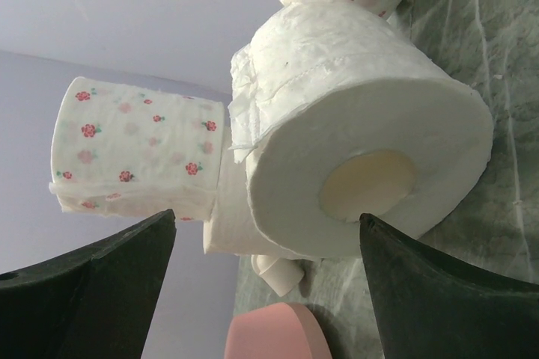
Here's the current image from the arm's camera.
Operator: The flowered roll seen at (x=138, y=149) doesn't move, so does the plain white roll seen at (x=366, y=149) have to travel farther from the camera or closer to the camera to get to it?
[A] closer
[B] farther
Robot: B
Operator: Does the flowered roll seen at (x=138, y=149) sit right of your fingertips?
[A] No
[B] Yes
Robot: A
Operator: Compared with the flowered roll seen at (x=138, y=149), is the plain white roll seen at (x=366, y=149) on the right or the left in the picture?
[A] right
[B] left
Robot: A
